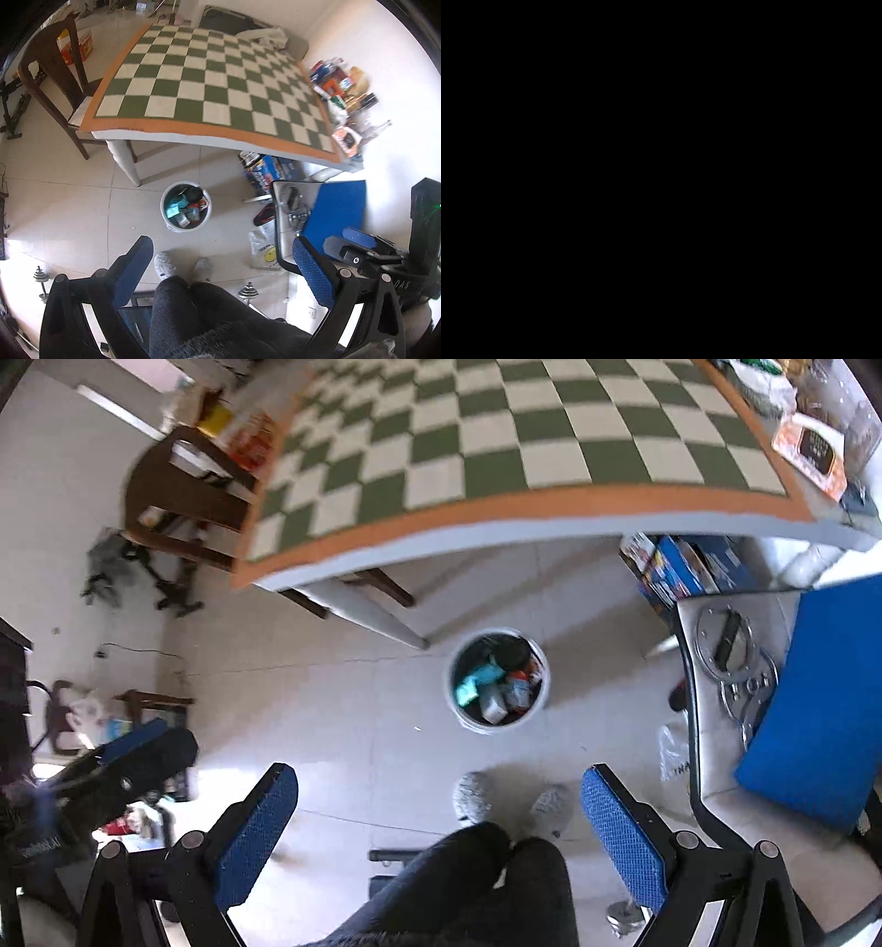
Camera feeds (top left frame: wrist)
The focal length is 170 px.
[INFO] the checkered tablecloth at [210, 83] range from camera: 0.458 meters
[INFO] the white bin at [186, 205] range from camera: 0.850 meters
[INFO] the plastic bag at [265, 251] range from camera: 1.073 meters
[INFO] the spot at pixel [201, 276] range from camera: 0.926 meters
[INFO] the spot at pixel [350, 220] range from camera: 0.621 meters
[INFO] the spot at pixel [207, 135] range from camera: 0.401 meters
